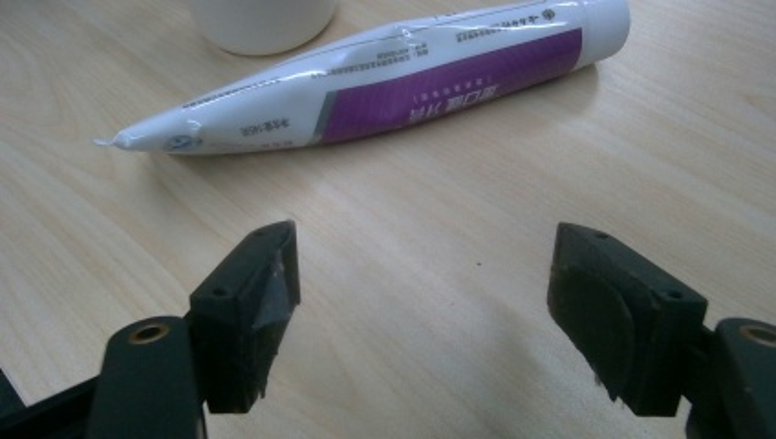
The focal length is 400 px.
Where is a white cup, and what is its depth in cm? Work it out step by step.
Location: (249, 26)
Endpoints: (200, 27), (324, 27)
Size in pixels = 324 - 200 = 124 px
True size ~ 5.6 cm
Depth = focal length * true size / size in pixels = 400 * 5.6 / 124 = 18.1 cm
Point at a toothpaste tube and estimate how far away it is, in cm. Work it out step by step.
Location: (409, 72)
Endpoints: (352, 37), (376, 132)
Size in pixels = sqrt((376 - 352)**2 + (132 - 37)**2) = 98 px
True size ~ 3.5 cm
Depth = focal length * true size / size in pixels = 400 * 3.5 / 98 = 14.3 cm
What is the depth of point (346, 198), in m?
0.15
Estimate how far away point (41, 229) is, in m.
0.15
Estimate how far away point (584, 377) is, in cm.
11.7
